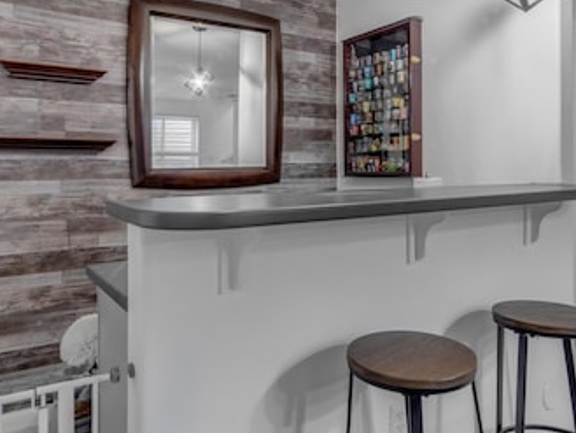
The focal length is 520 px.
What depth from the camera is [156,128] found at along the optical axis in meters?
3.05

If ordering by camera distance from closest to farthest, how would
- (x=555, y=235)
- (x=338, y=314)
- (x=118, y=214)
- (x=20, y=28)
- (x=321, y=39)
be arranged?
(x=118, y=214) → (x=338, y=314) → (x=555, y=235) → (x=20, y=28) → (x=321, y=39)

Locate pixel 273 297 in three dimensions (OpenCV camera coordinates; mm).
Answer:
(-33, 227, 1547)

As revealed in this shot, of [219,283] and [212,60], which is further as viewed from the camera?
[212,60]

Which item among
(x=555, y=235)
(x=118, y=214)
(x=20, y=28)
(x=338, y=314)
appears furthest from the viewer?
(x=20, y=28)

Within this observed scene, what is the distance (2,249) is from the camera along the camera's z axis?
2.74 meters

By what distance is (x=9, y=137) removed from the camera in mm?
2651

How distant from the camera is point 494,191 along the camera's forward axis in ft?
5.91

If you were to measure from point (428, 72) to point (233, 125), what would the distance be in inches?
48.9

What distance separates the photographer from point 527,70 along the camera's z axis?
7.45 feet

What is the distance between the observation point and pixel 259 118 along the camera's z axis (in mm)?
3356

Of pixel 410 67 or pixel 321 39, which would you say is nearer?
pixel 410 67

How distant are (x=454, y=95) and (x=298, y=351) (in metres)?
1.81

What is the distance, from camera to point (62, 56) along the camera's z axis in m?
2.80

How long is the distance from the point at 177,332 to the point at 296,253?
39 cm

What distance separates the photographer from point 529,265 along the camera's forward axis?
6.86 feet

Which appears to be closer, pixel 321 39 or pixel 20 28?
pixel 20 28

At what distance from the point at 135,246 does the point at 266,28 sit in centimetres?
232

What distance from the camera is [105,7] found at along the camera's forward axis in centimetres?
289

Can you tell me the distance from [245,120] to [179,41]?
61 centimetres

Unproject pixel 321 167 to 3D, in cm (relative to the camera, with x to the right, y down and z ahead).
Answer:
(25, -36, 373)

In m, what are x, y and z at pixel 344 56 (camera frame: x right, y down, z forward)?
(0.41, -1.14, 3.61)

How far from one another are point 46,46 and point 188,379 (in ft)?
6.89
